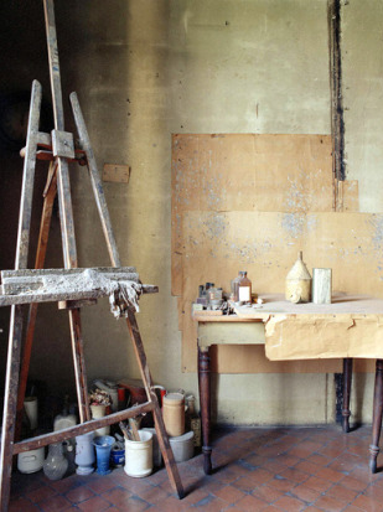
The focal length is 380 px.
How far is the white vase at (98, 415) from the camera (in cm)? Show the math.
Edges: (98, 403), (102, 435)
Real size ≈ 22.2 cm
Size in pixels = √((102 − 98)² + (435 − 403)²) = 32 px
Depth = focal length × real size ÷ size in pixels = 380 × 22.2 ÷ 32 = 263.6 cm
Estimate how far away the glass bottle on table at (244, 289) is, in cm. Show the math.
Edges: (244, 271), (244, 304)
Real size ≈ 22.4 cm
Size in pixels = 304 − 271 = 33 px
Depth = focal length × real size ÷ size in pixels = 380 × 22.4 ÷ 33 = 257.9 cm
